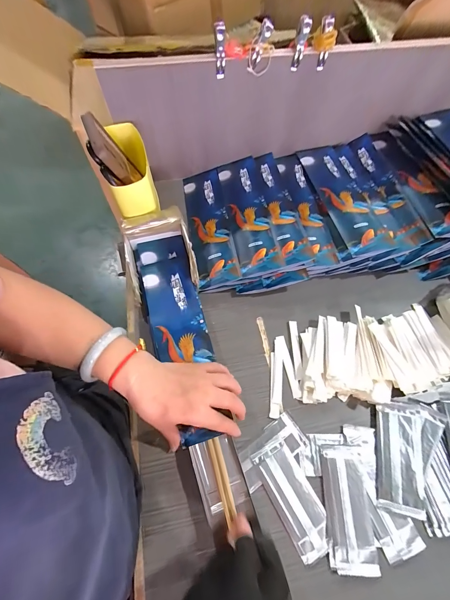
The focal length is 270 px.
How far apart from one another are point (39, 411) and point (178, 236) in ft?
1.14

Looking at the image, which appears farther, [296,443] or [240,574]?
[296,443]

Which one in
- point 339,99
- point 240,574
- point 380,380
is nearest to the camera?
point 240,574

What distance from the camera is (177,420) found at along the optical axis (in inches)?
11.31

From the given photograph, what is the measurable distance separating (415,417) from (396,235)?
0.27 m

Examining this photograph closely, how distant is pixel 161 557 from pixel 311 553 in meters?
0.17

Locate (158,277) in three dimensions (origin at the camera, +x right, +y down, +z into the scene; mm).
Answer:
(-108, -37, 435)

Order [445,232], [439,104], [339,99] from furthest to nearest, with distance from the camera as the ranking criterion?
[439,104] → [339,99] → [445,232]

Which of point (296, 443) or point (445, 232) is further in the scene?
point (445, 232)

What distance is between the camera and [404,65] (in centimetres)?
44.1

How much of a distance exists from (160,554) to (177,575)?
28mm

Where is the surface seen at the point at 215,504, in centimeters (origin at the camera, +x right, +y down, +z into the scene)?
(-1.1, 24.1, 31.6)

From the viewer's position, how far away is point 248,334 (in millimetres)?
419

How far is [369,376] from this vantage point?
1.185ft

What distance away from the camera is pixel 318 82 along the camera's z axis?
45.1 centimetres

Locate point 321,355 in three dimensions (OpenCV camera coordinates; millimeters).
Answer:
(140, 80, 389)

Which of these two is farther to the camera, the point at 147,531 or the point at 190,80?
the point at 190,80

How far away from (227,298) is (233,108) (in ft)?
1.18

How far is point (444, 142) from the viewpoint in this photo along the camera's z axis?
49.3cm

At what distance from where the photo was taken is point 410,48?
1.378 ft

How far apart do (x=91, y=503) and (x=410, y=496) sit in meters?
0.35

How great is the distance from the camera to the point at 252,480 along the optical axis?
1.107 ft

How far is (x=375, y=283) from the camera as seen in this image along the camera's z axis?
46.4 centimetres
